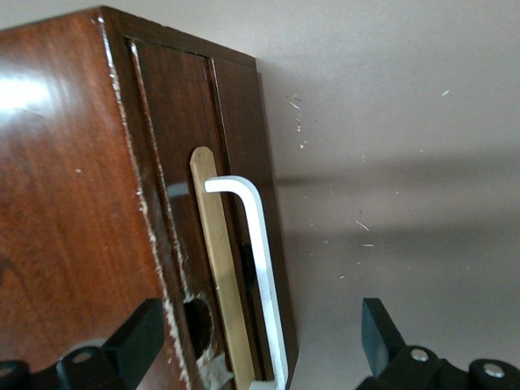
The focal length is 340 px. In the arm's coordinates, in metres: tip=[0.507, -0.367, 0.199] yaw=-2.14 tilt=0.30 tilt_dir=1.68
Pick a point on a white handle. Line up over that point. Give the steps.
White handle: pixel (257, 250)
Where the gripper would land: (319, 189)
Offset right in the picture ~ -0.015 m
Offset up in the picture ~ 0.009 m, ignoring height (the point only appears below the landing spot because of the viewpoint)
Picture right, in the arm's axes = (cos(yaw), sin(yaw)) = (cos(-2.14), sin(-2.14)) = (-0.539, -0.842)
Picture up, in the arm's axes = (-sin(yaw), cos(yaw)) = (0.842, -0.539)
Move = offset right * picture right + offset up * picture up = -0.015 * (-0.539, -0.842) + 0.009 * (0.842, -0.539) = (0.016, 0.008) m
New position = tip + move = (0.507, -0.367) + (0.016, 0.008) = (0.523, -0.359) m
Length of the move = sqrt(0.016**2 + 0.008**2) = 0.018 m
Lined up to begin with (within 0.02 m)? 0.018 < 0.02, so yes
